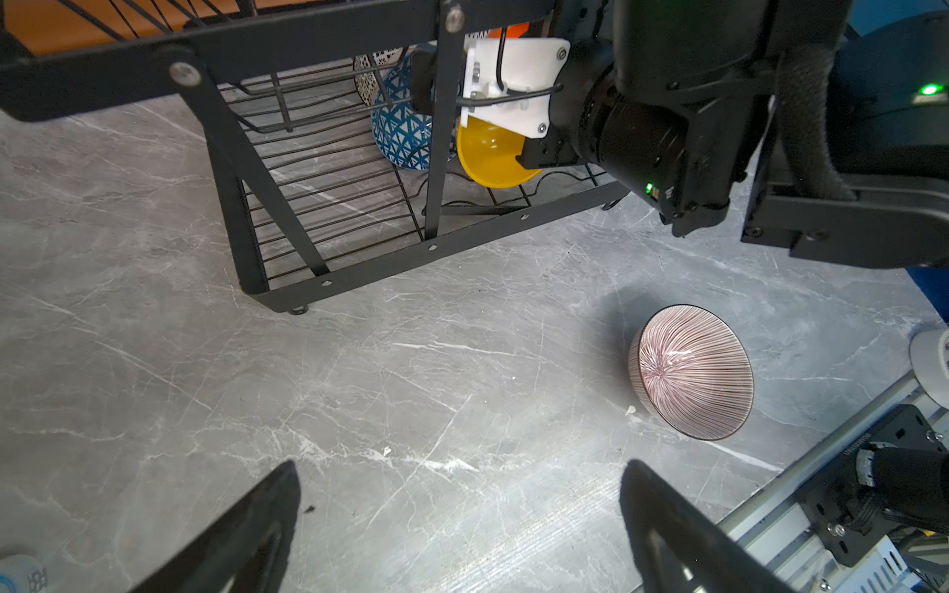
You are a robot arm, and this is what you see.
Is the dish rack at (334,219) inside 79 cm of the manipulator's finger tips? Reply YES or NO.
YES
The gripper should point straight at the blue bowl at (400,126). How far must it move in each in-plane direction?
left by 6.3 cm; up by 7.6 cm
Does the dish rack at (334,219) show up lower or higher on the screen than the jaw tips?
higher
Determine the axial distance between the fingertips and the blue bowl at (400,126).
approx. 29.1 cm
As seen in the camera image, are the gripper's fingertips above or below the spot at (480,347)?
below
